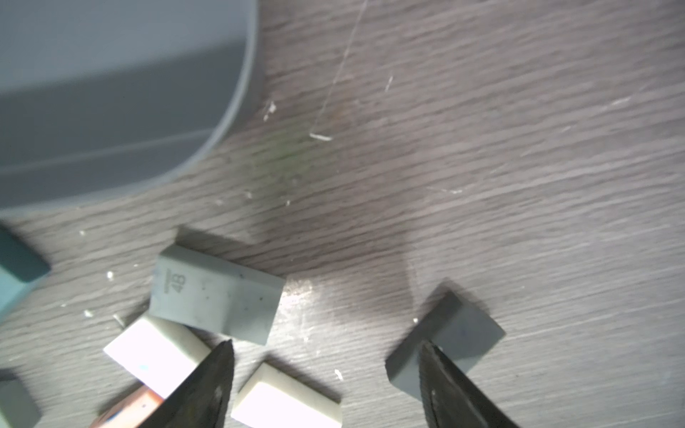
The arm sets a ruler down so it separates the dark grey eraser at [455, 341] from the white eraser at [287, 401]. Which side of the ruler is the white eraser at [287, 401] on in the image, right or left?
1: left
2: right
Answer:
1
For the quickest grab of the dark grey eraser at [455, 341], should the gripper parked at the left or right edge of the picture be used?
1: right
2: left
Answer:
1
